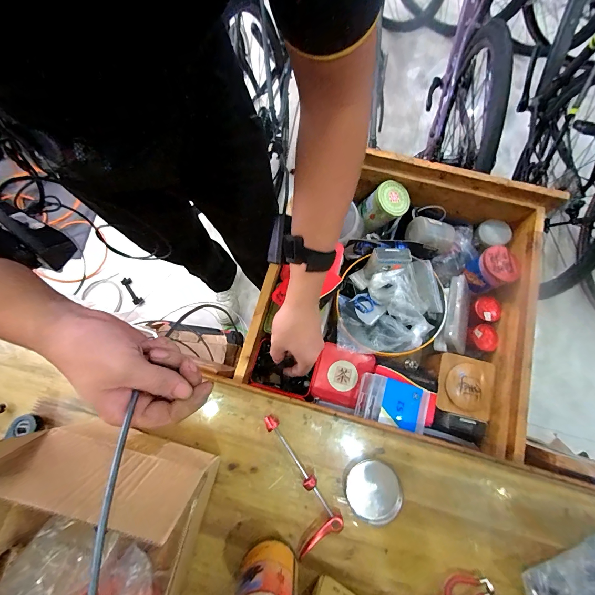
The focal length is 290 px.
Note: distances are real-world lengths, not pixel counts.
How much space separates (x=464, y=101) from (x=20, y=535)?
1.38 meters

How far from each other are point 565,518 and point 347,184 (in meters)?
0.49

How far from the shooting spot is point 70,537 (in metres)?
0.30

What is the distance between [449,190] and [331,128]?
0.32m

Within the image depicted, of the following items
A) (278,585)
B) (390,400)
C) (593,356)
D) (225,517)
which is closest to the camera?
(278,585)

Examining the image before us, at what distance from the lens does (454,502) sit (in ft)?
1.23

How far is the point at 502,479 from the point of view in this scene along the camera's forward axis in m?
0.37

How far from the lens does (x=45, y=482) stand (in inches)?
9.44

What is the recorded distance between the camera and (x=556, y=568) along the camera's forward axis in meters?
0.29

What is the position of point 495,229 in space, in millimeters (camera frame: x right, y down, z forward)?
(373, -128, 555)

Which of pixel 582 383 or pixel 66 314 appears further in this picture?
pixel 582 383

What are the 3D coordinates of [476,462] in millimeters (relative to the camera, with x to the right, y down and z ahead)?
(229, 211, 377)

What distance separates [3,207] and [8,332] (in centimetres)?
12.4

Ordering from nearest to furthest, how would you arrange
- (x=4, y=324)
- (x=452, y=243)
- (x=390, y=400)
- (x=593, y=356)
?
(x=4, y=324), (x=390, y=400), (x=452, y=243), (x=593, y=356)

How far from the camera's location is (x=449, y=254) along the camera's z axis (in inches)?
22.22

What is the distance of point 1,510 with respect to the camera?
0.27 meters

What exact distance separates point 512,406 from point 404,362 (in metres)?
0.18

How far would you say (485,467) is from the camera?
1.232ft

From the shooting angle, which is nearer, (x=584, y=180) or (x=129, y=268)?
(x=584, y=180)

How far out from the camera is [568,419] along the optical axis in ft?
3.81

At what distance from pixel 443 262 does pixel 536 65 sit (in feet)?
3.85

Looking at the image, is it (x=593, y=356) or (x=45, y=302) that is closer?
(x=45, y=302)

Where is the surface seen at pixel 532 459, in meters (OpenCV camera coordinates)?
(0.343, 0.236, 0.431)
